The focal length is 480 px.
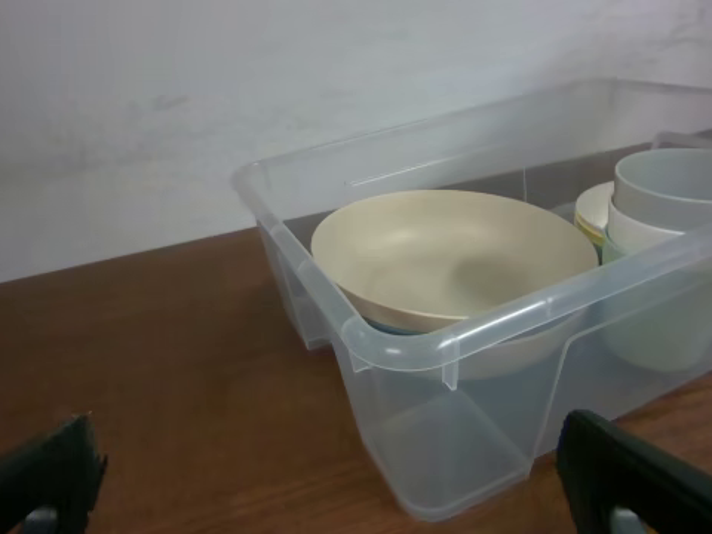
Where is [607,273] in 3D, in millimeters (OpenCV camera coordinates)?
(103, 3, 202)

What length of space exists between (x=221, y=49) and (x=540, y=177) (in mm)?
372

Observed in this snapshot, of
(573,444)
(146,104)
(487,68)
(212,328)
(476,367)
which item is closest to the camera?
(573,444)

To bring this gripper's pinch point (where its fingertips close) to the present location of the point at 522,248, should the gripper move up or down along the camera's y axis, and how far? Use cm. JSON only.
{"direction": "up", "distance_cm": 4.9}

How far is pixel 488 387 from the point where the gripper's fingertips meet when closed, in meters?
0.13

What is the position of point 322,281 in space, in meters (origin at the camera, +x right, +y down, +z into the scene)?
(-0.016, 0.007, 0.221)

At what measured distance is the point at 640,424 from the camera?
29.5 centimetres

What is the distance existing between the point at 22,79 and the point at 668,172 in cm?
59.5

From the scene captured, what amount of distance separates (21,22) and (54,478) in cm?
56.3

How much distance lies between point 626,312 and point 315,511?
0.636 feet

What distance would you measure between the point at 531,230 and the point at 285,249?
0.24 metres

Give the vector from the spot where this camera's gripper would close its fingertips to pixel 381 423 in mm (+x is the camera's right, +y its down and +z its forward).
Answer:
(17, 40, 133)

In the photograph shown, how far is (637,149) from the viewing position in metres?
0.47

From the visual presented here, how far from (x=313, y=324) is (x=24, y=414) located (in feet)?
0.78

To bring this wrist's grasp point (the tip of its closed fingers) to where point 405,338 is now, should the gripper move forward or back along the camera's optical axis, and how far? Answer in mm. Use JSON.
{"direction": "forward", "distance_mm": 84}

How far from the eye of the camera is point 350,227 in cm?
40.7

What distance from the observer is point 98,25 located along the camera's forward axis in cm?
48.6

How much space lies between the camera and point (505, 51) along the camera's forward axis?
0.60 meters

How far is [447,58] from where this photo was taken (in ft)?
1.92

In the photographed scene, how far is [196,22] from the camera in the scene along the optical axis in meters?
0.51

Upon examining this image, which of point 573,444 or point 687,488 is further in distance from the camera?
point 573,444

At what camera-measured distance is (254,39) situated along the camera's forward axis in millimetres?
527

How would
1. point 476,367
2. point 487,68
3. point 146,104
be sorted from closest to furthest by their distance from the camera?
1. point 476,367
2. point 146,104
3. point 487,68

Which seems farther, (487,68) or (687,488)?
(487,68)

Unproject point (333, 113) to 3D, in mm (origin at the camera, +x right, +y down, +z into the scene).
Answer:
(-28, -186, 582)

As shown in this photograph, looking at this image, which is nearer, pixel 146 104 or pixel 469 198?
pixel 469 198

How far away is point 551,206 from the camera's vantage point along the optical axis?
0.54 metres
